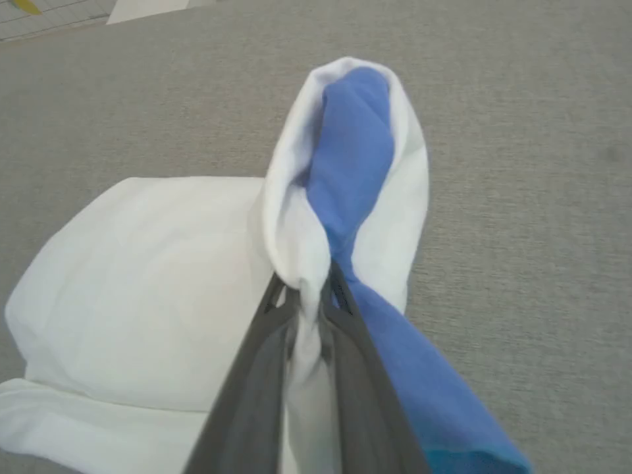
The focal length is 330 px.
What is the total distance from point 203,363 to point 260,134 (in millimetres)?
150

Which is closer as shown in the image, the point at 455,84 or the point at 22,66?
the point at 455,84

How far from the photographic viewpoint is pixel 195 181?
8.20 inches

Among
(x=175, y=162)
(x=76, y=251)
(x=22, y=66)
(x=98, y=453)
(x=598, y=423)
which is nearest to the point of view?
(x=598, y=423)

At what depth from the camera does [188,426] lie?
0.160 m

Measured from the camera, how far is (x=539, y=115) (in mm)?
193

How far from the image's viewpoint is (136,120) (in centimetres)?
25.2

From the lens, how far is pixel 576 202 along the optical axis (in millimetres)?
172

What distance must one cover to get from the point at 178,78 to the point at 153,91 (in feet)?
0.078

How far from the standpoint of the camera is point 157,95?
25.9 cm

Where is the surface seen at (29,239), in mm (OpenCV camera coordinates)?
(-218, 2, 231)

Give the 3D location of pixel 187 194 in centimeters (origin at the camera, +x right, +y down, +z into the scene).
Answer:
(-8.1, -2.7, 20.2)

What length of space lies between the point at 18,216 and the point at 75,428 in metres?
0.178

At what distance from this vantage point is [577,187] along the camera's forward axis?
0.175 meters

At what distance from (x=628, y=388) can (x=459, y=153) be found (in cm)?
13.5

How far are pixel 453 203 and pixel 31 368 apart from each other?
264 millimetres

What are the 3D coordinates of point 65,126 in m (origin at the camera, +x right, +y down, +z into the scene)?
(-0.220, -0.097, 0.268)

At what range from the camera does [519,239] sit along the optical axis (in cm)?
17.0

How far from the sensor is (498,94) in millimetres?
203

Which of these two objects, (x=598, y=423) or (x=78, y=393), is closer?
(x=598, y=423)

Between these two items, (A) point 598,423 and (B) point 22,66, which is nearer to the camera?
(A) point 598,423

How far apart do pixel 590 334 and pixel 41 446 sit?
0.291 m

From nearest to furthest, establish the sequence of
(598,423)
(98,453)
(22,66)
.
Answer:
(598,423)
(98,453)
(22,66)
